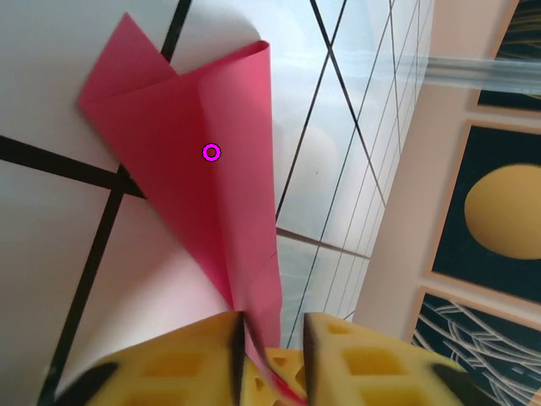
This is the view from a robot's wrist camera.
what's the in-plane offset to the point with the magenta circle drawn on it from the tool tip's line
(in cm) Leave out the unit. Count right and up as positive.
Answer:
[-1.9, 4.1]
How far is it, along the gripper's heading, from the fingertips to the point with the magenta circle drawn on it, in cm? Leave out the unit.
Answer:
2.9
